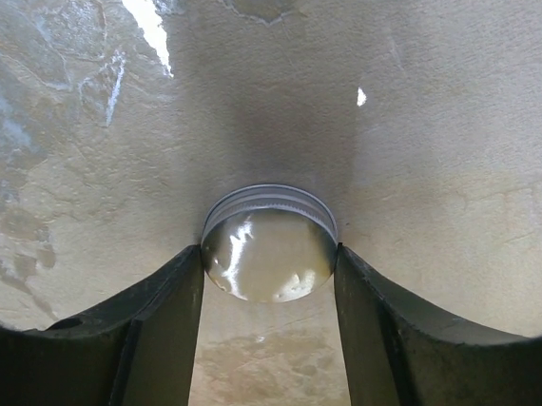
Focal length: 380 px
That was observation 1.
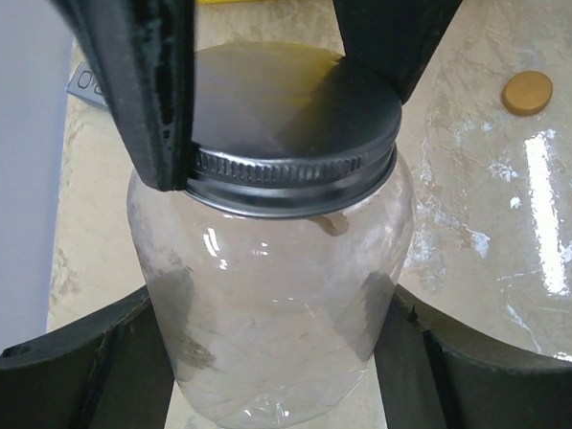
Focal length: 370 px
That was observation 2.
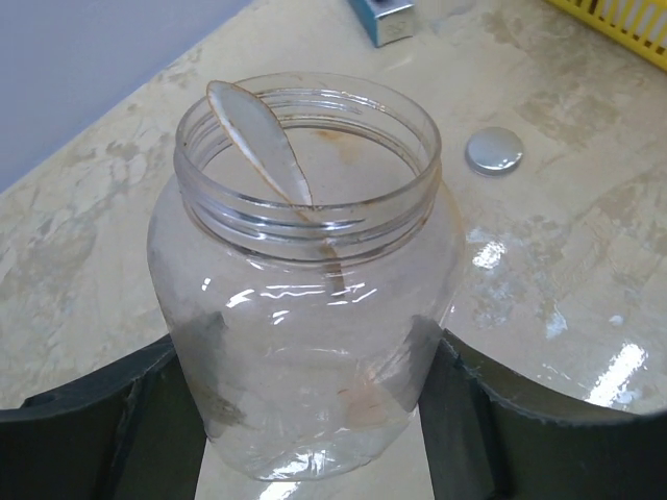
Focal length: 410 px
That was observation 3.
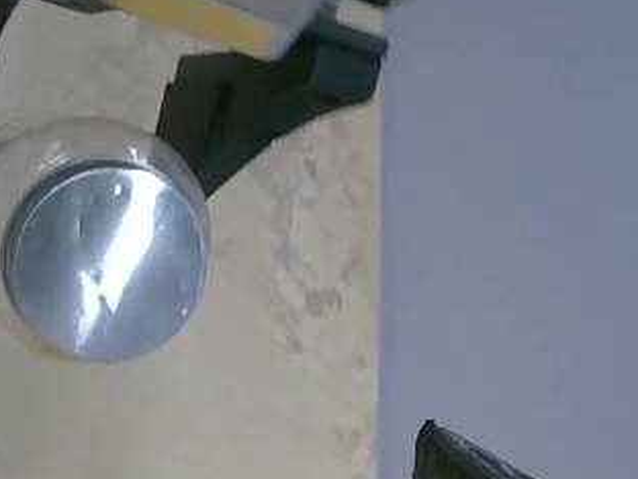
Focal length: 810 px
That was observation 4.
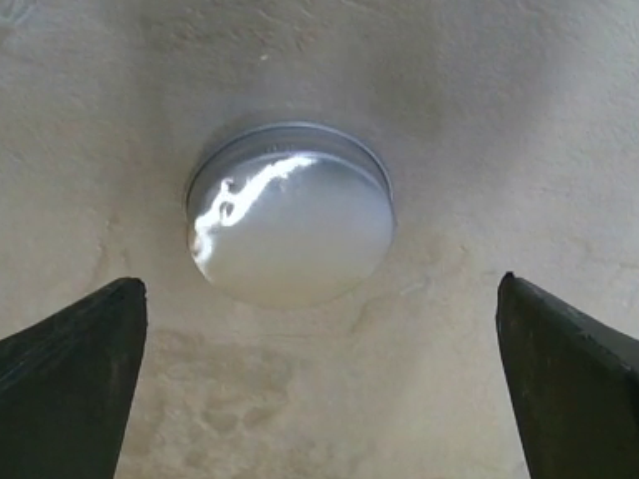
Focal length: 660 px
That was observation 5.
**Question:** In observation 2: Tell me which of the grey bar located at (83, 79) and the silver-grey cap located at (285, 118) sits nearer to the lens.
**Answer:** silver-grey cap

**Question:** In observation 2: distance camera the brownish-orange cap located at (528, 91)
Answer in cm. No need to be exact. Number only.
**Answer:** 33

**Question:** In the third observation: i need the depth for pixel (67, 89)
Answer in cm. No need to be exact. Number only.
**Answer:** 48

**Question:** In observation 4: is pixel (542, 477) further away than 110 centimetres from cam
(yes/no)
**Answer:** no

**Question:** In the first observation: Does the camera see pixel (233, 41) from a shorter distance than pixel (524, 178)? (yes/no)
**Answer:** yes

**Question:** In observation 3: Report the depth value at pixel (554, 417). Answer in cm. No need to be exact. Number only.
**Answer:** 6

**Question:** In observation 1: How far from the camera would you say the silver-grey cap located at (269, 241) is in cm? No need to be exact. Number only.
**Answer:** 14

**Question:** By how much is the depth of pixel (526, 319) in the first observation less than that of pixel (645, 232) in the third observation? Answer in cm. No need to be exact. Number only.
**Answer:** 17

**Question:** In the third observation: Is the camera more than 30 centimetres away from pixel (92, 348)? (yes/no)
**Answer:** yes

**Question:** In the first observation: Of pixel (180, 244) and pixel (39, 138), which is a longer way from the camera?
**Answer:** pixel (180, 244)

